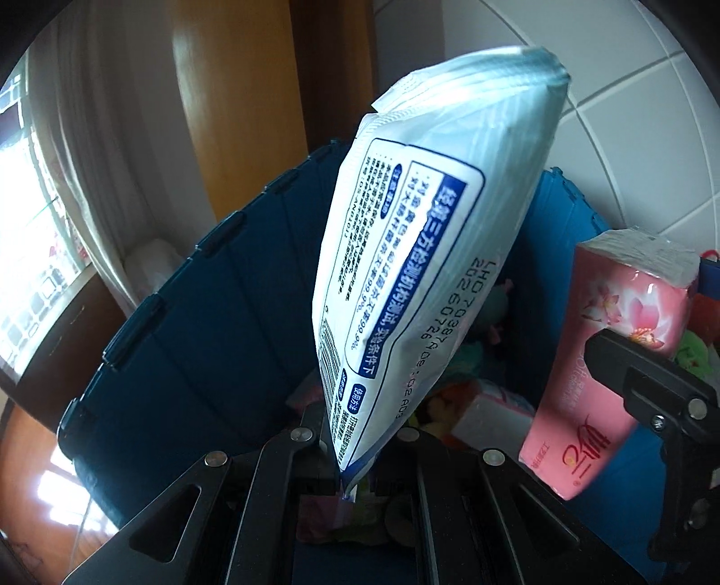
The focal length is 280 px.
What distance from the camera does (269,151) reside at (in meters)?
0.473

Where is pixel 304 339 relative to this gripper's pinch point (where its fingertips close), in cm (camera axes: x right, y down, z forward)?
(-7.0, 1.0, 25.0)

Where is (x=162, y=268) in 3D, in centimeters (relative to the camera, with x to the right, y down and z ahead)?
(-68.8, -14.0, 81.4)

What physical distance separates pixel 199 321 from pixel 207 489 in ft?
0.579

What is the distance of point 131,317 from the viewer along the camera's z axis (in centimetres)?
14.8

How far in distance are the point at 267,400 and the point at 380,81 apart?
2.003 feet

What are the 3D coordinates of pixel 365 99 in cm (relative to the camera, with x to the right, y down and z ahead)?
(1.9, -37.5, 39.5)

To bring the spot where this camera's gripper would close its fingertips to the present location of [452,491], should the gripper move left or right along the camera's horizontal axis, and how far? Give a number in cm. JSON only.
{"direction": "right", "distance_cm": 2.5}

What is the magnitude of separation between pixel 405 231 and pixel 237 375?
253mm

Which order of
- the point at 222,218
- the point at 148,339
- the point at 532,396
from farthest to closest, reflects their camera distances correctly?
the point at 222,218 > the point at 532,396 > the point at 148,339

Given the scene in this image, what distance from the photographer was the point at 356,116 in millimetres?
425

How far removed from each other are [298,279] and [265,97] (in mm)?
369

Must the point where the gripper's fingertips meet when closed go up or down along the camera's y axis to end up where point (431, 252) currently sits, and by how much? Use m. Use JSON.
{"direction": "up", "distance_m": 0.044}

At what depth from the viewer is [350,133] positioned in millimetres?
453

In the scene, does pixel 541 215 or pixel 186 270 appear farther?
pixel 541 215

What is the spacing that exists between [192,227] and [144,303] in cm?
98.1

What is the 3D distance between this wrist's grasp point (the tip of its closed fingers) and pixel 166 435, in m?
0.166

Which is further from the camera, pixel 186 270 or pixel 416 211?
pixel 186 270

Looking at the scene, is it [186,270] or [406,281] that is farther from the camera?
[186,270]

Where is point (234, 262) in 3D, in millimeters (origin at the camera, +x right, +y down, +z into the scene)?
(-109, -42, 233)

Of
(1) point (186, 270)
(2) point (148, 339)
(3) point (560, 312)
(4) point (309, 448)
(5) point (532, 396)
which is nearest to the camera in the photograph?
(4) point (309, 448)

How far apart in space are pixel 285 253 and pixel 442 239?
0.950ft

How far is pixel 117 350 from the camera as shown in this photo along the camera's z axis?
0.132 meters

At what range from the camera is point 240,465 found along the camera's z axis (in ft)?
0.220

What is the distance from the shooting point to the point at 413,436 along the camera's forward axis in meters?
0.081

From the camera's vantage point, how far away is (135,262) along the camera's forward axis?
0.794 metres

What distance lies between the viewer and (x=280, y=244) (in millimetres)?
298
